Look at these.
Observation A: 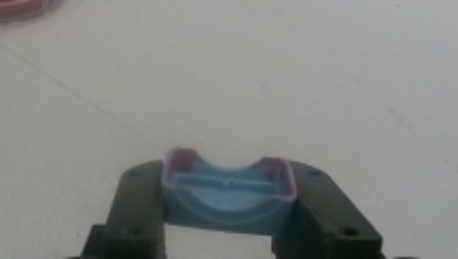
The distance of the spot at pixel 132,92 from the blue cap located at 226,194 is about 125 mm.
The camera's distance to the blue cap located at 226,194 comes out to 77 mm.
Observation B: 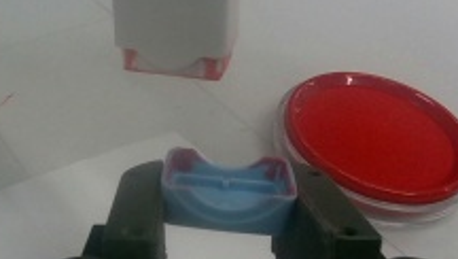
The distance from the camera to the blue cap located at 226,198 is 79 mm.
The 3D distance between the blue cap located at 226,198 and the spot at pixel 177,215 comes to 9 mm.
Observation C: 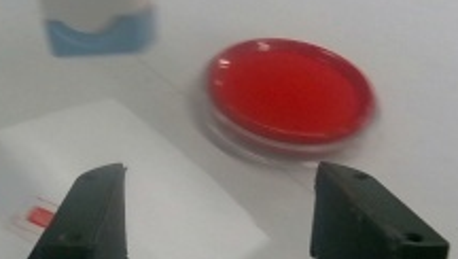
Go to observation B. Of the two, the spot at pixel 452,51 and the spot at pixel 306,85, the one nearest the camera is the spot at pixel 306,85.
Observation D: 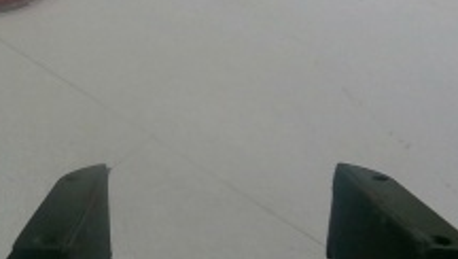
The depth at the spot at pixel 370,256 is 86 mm.
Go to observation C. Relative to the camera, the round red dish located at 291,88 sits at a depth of 215 mm.
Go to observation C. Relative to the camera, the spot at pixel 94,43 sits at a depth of 111 mm.
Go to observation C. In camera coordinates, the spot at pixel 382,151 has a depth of 209 mm.
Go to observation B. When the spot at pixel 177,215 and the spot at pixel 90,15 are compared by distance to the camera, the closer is the spot at pixel 177,215.
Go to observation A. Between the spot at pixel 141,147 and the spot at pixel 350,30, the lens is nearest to the spot at pixel 141,147.
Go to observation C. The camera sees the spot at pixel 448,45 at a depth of 289 mm.
